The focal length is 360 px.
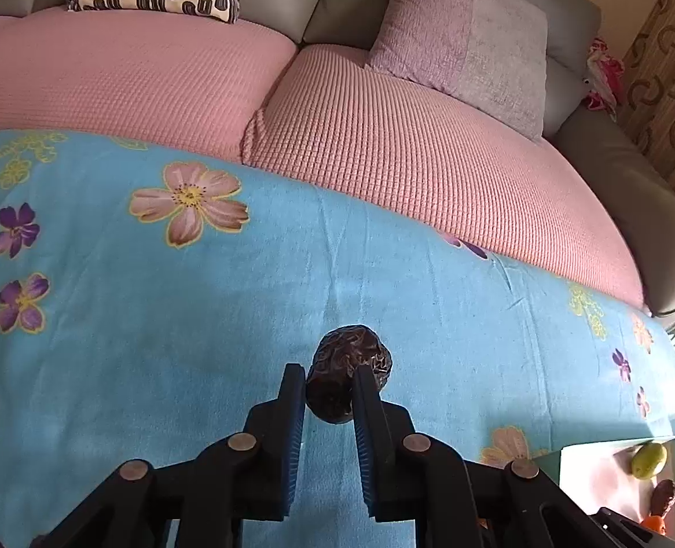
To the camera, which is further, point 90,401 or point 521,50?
point 521,50

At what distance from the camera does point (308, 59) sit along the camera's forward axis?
57.7 centimetres

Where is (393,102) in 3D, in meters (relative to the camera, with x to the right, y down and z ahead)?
(0.085, -0.255, 0.481)

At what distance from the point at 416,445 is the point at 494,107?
0.692 m

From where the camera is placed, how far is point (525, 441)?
0.223 m

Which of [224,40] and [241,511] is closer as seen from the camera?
[241,511]

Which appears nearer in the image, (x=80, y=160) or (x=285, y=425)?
(x=285, y=425)

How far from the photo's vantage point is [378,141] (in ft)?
1.300

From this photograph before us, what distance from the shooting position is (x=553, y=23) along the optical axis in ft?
2.156

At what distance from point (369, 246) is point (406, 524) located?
0.653ft

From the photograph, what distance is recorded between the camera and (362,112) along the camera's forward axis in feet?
1.416

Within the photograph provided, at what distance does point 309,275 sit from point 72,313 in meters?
0.156

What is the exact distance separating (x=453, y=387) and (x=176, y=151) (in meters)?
0.283

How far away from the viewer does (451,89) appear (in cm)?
57.3

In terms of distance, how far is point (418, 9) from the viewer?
521 millimetres

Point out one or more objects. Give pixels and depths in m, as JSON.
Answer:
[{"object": "pink-covered sofa", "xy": [376, 133], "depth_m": 0.406}, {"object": "blue floral cloth", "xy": [87, 336], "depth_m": 0.160}]

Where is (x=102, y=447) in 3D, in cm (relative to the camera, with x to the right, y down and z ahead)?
(-11.6, 8.6, 13.2)

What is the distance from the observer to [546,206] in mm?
455
